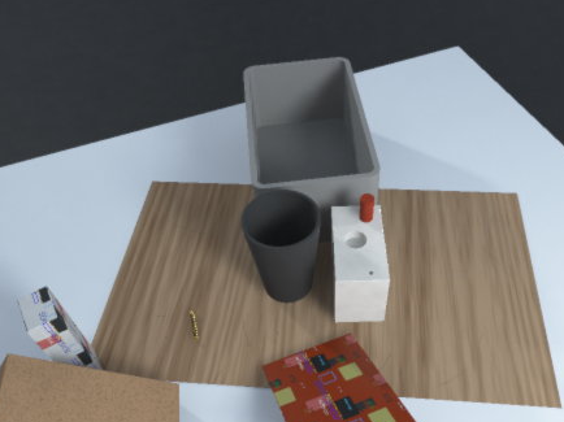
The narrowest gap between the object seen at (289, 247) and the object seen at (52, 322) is 16.3 centimetres.
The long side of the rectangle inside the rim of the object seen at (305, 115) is 19.9 centimetres.
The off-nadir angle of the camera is 43 deg.
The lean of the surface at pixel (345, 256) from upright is 90 deg.
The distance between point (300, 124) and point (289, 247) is 30.2 centimetres.
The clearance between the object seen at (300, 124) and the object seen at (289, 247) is 1.4 centimetres.
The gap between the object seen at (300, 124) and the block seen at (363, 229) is 1.2 centimetres.
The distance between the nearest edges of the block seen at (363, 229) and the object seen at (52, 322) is 22.3 centimetres.
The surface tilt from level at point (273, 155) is 0 deg.
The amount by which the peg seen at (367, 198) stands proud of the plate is 2.6 centimetres.
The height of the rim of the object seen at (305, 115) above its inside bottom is 8.5 centimetres.
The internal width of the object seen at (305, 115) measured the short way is 11.6 centimetres.
